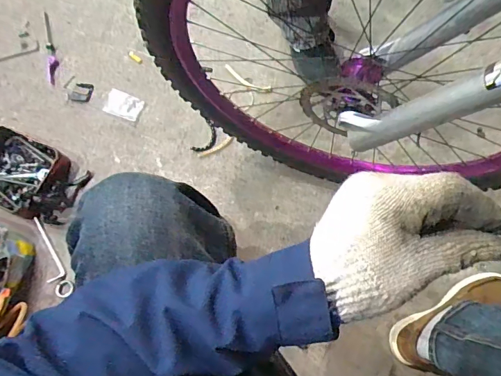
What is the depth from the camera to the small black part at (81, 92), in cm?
93.0
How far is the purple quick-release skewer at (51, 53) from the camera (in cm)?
93.0
